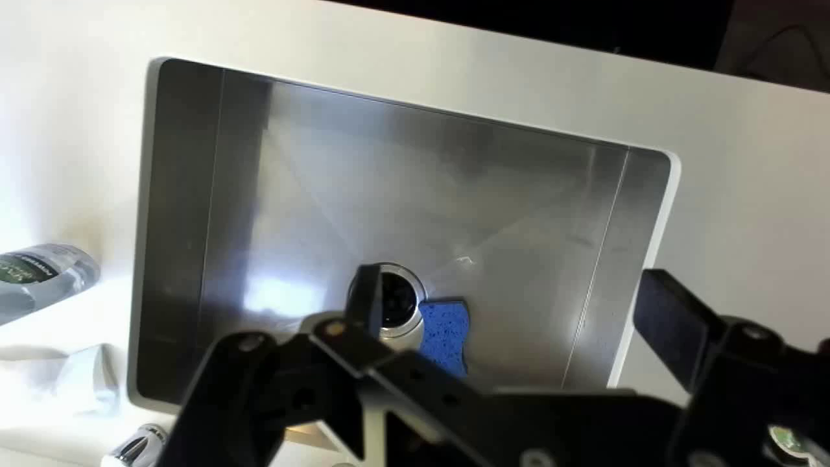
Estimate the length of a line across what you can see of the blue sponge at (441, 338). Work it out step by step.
True span ≈ 6.3 cm
Endpoints: (422, 339), (465, 338)
Span in the image = √((465 − 422)² + (339 − 338)²) = 43 px
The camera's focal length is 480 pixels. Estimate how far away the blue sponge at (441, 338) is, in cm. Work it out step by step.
Depth = focal length × true span / span in the image = 480 × 6.3 / 43 = 70.3 cm
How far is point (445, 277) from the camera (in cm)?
70.1
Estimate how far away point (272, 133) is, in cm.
67.6
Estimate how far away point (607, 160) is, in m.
0.650
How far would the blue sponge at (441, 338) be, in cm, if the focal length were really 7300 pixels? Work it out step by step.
Depth = focal length × true span / span in the image = 7300 × 6.3 / 43 = 1069.5 cm
